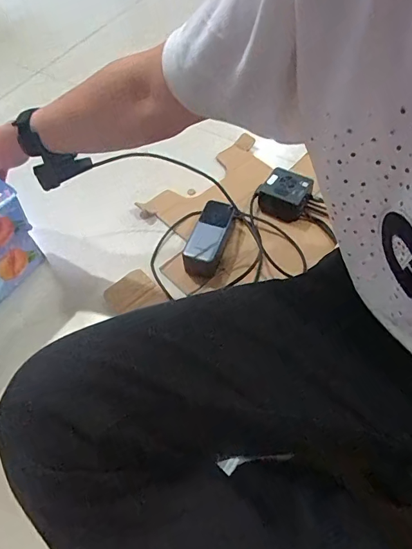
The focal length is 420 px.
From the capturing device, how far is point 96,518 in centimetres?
33.8

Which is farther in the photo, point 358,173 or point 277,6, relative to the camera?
point 358,173

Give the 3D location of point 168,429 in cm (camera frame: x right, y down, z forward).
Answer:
(-3.1, 12.8, 34.9)

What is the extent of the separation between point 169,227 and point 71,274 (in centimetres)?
19.6

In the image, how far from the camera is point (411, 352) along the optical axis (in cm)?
39.7

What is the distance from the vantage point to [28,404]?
0.324 metres

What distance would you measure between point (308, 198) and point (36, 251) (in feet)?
1.614

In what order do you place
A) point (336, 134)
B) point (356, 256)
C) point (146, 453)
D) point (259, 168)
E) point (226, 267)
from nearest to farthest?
point (336, 134), point (146, 453), point (356, 256), point (226, 267), point (259, 168)

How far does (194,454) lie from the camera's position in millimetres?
357

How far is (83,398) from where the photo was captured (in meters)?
0.330

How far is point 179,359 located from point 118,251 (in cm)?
45.7

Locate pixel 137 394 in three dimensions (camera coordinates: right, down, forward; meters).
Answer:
(-0.056, 0.098, 0.346)

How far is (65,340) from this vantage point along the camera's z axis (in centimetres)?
38.7

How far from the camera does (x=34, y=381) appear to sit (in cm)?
33.5

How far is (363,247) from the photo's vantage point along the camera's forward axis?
0.373 meters

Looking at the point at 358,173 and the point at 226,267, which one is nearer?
the point at 358,173

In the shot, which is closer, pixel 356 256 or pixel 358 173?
pixel 358 173

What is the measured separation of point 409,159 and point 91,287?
568mm

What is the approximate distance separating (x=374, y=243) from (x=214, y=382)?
7.17 inches

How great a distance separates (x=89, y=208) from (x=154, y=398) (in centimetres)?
52.4

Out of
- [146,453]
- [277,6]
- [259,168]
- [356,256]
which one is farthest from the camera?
[259,168]

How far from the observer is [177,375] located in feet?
1.186

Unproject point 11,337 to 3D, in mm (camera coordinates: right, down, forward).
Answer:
(-304, 99, 665)
